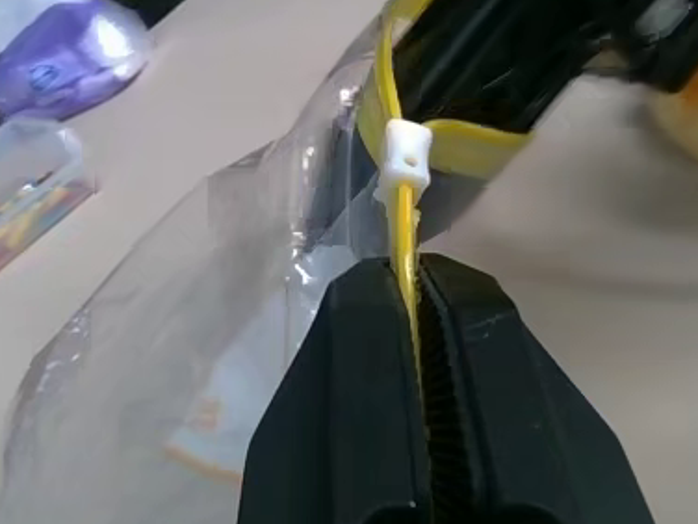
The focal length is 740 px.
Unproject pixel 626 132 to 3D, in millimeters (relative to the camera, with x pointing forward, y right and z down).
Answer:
(255, 96, -45)

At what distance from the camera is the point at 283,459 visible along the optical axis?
6.6cm

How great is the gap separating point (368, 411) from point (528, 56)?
99 mm

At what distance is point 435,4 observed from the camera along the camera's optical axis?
5.74 inches

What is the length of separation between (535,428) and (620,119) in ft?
0.725

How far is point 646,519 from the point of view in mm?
62

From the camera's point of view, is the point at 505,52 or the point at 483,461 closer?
the point at 483,461

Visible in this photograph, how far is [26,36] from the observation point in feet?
1.940

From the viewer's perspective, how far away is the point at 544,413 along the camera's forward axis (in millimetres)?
67

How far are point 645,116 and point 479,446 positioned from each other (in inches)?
8.79

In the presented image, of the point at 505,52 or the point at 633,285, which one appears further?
the point at 633,285

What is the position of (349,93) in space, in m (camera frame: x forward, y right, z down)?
(0.140, 0.000, -0.032)

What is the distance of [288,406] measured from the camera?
72 millimetres

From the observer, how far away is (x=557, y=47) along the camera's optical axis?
144 mm

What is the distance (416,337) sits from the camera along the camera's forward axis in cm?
8.2

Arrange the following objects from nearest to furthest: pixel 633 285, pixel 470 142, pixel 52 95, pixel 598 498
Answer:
pixel 598 498 < pixel 470 142 < pixel 633 285 < pixel 52 95

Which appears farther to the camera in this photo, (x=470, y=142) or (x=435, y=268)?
(x=470, y=142)

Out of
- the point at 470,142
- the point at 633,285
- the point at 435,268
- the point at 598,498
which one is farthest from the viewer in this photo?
the point at 633,285

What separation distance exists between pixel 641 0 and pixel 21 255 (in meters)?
0.380

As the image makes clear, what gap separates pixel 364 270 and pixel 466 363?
0.071 feet

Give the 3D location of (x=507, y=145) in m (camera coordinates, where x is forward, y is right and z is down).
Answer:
(0.148, 0.032, -0.023)

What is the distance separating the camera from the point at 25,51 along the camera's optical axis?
0.587 m

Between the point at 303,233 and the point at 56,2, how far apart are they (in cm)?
54.7
